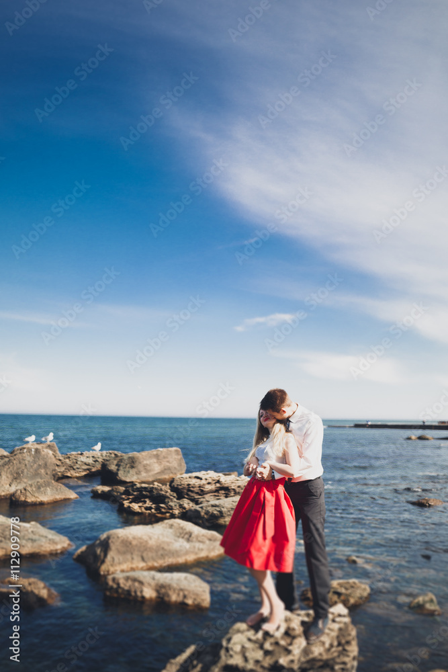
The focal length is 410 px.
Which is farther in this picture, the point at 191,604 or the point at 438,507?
the point at 438,507

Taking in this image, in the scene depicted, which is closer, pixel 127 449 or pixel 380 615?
pixel 380 615

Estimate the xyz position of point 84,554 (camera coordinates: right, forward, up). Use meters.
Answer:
(-2.96, 8.76, -4.64)

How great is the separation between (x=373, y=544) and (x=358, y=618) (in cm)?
428

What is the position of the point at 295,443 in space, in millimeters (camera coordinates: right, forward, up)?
(841, 4879, -1266)

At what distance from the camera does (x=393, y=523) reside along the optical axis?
41.0 feet

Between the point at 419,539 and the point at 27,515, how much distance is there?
1127 centimetres

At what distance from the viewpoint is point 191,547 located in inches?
356

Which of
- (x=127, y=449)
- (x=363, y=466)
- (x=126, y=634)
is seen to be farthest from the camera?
(x=127, y=449)

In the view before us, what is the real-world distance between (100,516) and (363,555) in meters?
7.81

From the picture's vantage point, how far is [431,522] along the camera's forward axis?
1262cm

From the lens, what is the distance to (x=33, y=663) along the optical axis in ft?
17.9

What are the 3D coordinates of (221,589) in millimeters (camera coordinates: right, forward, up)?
(-49, 7543, -4631)

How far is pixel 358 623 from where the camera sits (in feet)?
20.7

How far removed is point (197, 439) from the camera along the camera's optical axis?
50938mm

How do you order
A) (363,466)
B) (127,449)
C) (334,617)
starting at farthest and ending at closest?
(127,449) > (363,466) > (334,617)

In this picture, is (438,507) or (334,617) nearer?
(334,617)

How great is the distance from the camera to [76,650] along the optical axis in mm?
5734

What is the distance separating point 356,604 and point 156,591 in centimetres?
336

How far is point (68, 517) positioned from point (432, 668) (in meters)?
10.5

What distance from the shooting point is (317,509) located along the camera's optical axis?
5.07m

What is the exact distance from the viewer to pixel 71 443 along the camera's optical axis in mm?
42219

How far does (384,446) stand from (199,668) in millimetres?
45435
